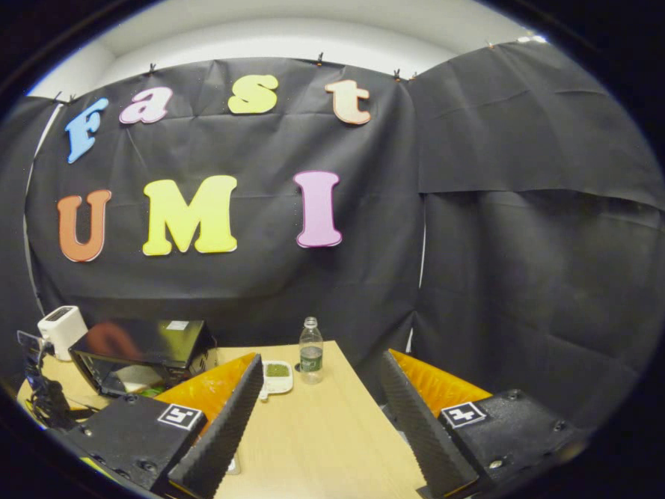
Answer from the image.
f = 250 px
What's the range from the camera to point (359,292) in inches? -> 35.0
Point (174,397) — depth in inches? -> 2.9
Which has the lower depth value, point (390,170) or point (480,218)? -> point (480,218)
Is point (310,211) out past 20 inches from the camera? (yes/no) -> yes
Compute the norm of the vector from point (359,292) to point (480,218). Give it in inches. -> 20.7
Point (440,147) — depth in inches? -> 30.5
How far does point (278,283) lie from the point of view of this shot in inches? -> 31.5
